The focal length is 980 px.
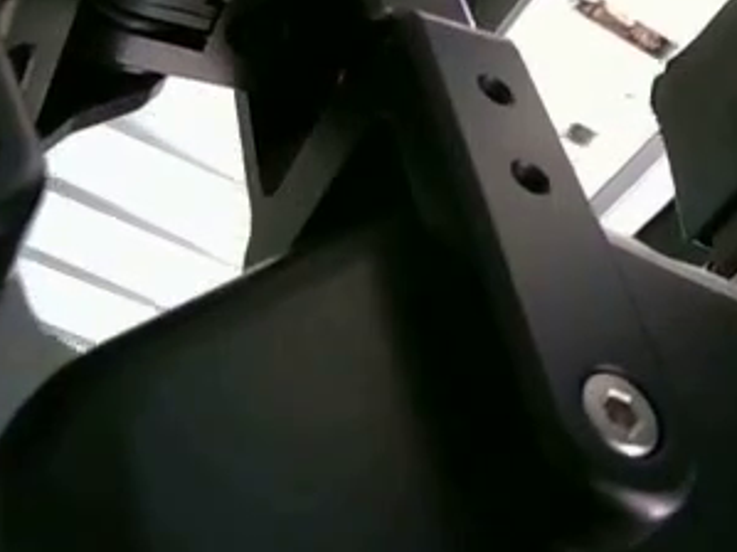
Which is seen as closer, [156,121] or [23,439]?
[23,439]

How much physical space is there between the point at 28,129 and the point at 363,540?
0.037 m

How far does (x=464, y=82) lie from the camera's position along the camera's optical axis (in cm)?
8.9

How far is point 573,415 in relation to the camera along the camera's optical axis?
6.8 cm

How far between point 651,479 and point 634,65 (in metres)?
0.240

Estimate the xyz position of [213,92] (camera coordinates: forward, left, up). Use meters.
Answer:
(0.315, 0.048, 0.059)

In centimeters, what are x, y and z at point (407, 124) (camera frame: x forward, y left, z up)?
(8.9, -0.4, 1.4)

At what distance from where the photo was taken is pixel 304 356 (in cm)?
7.3

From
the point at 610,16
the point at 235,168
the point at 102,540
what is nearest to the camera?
the point at 102,540

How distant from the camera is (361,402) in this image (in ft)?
0.236

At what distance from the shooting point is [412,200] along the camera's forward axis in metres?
0.086

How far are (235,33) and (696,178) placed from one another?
0.070 m

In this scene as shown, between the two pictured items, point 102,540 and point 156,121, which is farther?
point 156,121

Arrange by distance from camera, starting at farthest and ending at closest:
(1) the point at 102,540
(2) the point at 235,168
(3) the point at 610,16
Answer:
(2) the point at 235,168
(3) the point at 610,16
(1) the point at 102,540

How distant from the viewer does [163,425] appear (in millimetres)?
65

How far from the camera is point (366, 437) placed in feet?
0.230

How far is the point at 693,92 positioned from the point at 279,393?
0.104m

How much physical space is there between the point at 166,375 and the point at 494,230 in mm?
27

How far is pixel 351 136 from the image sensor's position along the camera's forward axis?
100mm

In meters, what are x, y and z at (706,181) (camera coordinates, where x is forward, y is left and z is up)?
(0.137, -0.049, 0.014)

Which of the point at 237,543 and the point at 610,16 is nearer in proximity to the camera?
the point at 237,543

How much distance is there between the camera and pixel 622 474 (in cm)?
6.6

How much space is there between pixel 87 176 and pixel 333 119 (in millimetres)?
263
